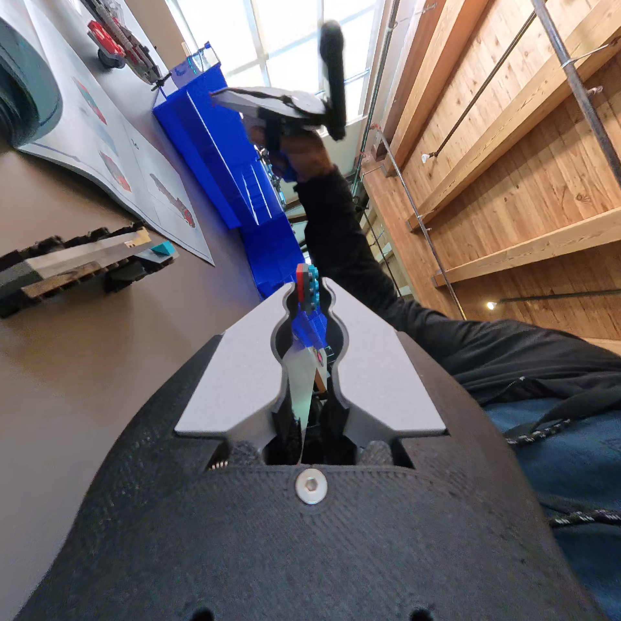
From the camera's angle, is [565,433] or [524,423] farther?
[524,423]

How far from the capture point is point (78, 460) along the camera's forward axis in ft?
0.285

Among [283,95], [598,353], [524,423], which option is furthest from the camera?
[283,95]

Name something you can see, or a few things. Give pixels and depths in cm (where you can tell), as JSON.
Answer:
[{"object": "open instruction booklet", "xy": [111, 161], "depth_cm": 17.2}, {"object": "blue bin", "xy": [215, 144]}]

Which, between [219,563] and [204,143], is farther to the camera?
[204,143]

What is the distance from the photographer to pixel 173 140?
35.0cm

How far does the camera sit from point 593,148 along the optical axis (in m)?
2.115

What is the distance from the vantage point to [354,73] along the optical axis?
3.420 meters

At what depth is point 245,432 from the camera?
65 millimetres

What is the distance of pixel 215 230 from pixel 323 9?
361.2cm

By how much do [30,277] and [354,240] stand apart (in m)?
0.419

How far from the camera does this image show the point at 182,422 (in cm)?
6.6

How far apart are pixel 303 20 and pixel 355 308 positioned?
3.802 meters

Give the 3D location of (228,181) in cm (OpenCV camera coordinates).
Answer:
(-12.4, -19.4, 39.2)

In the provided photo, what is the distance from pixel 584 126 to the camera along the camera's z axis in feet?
6.922

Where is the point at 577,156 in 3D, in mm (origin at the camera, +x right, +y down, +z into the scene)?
(2297, -1324, 2239)

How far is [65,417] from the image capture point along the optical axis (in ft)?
0.290

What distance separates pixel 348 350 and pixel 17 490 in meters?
0.100
